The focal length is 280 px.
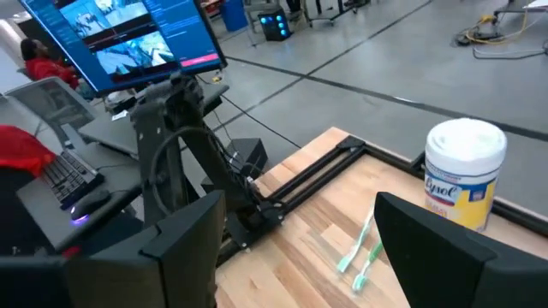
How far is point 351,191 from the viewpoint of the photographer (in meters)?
0.696

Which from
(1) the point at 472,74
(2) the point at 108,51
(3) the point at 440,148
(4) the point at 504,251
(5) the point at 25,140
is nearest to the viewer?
(4) the point at 504,251

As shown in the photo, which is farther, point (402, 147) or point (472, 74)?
point (472, 74)

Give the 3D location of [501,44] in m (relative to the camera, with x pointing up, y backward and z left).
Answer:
(1.084, -2.708, -2.216)

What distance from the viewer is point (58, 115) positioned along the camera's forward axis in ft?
7.464

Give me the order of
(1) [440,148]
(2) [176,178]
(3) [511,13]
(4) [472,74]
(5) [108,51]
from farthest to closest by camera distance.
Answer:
(3) [511,13]
(4) [472,74]
(5) [108,51]
(1) [440,148]
(2) [176,178]

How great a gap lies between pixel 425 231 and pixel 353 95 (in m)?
2.889

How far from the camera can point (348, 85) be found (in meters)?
2.991

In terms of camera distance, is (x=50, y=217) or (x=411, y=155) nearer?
(x=50, y=217)

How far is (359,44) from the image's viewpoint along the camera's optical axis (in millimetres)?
3776

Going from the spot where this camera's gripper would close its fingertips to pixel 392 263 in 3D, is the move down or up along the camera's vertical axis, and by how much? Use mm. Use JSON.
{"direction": "down", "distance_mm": 18}

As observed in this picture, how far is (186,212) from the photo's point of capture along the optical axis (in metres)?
0.085

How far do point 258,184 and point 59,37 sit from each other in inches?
37.84

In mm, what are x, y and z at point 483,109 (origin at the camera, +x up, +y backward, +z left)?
(352, -2091, -1576)

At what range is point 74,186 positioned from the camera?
939 mm

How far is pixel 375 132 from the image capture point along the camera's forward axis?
2249mm

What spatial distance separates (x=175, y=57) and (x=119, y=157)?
44.5cm

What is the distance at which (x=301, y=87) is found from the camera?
3.277 metres

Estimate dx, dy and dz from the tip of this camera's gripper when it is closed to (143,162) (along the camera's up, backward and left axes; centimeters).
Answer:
(1.1, -21.4, 16.3)

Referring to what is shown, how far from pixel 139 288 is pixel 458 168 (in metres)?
0.472

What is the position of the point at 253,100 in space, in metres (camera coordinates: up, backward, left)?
(0.667, -3.380, 0.262)

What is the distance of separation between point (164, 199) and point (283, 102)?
289.3cm

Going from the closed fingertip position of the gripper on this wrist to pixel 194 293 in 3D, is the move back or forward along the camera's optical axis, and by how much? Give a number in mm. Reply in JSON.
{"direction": "back", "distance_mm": 30}

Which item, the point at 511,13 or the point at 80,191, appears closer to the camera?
the point at 80,191

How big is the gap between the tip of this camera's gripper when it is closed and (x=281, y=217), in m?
0.572

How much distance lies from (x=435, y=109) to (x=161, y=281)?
102.43 inches

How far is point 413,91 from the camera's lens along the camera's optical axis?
2.548 meters
